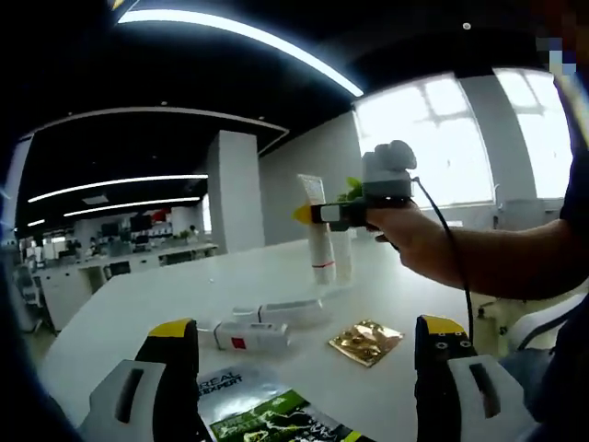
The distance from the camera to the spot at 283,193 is 3.55m.
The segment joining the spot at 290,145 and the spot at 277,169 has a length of 0.55m.
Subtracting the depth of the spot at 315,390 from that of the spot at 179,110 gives 1.70m.
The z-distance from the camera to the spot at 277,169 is 3.63m.
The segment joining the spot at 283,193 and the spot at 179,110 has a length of 2.34m.
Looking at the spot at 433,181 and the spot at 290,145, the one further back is the spot at 290,145.
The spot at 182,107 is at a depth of 1.82m.
